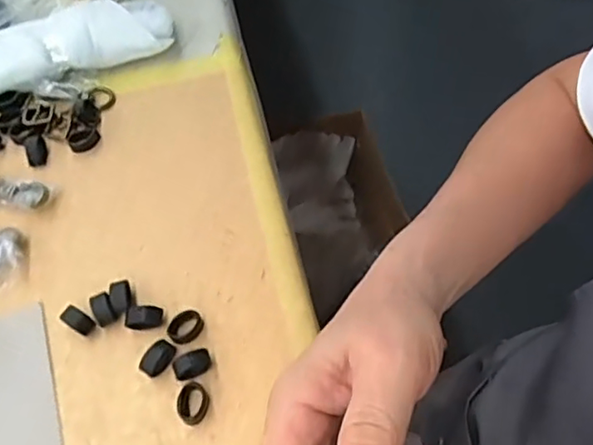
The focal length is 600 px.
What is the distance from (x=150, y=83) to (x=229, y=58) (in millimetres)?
67

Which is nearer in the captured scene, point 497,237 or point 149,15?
point 497,237

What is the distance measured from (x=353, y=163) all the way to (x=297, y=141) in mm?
179

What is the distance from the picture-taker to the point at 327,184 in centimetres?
114.6

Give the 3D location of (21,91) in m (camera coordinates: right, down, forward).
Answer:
(-0.215, -0.104, 0.488)

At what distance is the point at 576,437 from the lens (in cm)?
26.5

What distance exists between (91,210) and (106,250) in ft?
0.128

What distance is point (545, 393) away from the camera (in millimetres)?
302

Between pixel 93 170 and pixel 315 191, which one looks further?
pixel 315 191

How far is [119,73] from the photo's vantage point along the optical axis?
500 millimetres

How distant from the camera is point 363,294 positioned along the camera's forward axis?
0.276 meters

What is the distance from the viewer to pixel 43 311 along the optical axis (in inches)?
15.25

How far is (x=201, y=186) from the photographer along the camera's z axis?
43.9cm

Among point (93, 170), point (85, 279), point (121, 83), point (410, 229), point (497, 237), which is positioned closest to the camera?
point (410, 229)

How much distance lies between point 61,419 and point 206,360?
8.5cm

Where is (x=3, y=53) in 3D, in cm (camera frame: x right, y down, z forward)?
(-23.1, -13.5, 49.1)

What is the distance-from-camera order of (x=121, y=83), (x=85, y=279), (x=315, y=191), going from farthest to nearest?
(x=315, y=191) > (x=121, y=83) > (x=85, y=279)

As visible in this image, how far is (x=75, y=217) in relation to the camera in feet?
1.403

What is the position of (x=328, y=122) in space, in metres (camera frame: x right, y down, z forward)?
(0.063, -0.191, 1.135)

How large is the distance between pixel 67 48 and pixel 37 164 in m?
0.100

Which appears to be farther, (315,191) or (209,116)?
(315,191)

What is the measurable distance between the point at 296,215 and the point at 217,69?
21.96 inches

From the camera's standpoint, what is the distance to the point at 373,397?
226 mm
